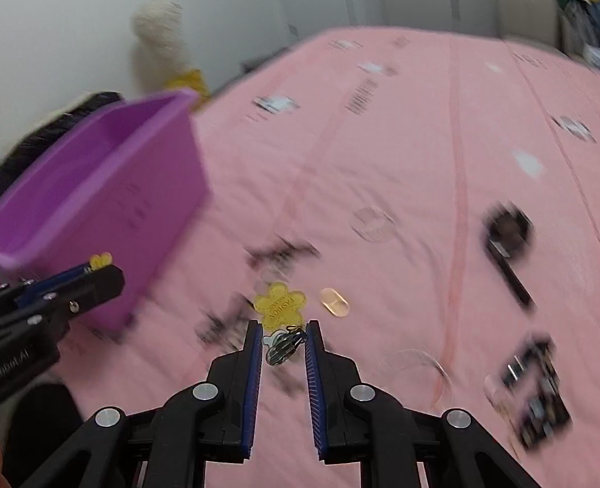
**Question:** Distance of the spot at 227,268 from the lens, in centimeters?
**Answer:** about 41 cm

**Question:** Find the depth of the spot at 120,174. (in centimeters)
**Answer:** about 32 cm

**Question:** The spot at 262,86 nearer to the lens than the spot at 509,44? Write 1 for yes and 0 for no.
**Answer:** 1

